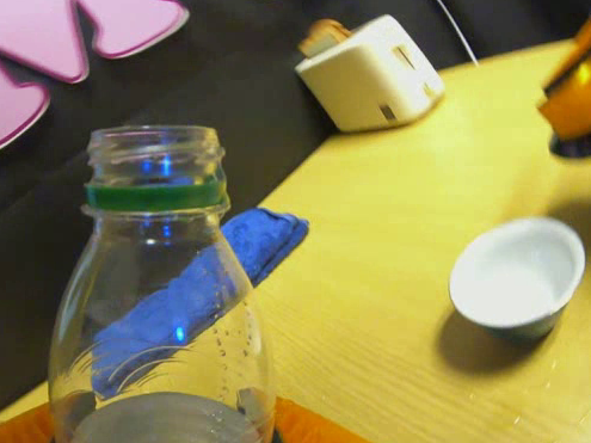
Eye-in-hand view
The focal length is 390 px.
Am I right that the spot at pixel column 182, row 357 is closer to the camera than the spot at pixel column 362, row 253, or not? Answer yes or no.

Yes

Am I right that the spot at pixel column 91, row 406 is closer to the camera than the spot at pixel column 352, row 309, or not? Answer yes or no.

Yes

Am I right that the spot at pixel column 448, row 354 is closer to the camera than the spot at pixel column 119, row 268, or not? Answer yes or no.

No

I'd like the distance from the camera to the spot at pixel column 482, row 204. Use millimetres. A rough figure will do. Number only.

348

